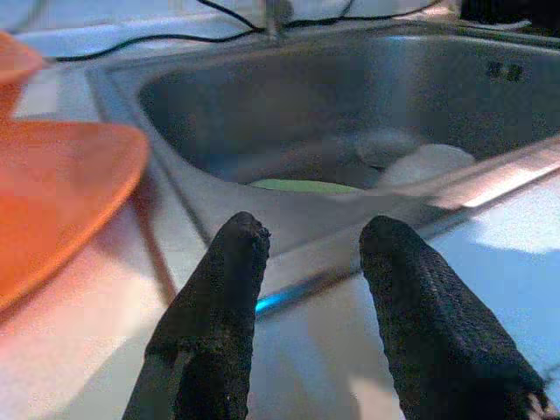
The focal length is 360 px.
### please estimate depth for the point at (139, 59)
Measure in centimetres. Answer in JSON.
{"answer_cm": 44.1}

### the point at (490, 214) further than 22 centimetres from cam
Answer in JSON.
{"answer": false}

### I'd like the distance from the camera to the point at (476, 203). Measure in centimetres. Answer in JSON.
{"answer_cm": 16.8}

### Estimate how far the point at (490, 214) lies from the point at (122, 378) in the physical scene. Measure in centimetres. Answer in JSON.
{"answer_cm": 16.5}

